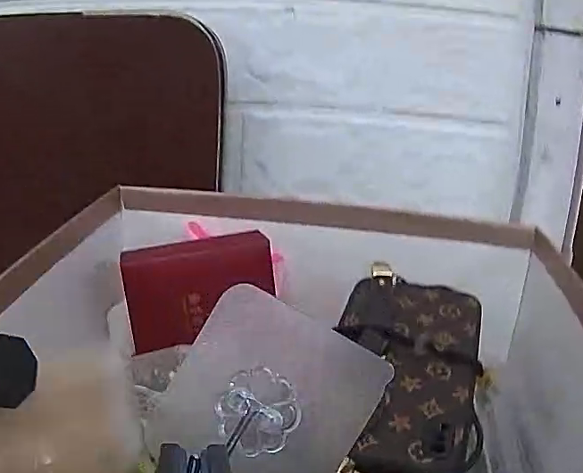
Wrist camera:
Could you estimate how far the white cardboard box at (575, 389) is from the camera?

Roughly 277 millimetres

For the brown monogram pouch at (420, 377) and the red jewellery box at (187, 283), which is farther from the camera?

The red jewellery box

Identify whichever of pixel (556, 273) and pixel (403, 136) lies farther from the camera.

Pixel (403, 136)

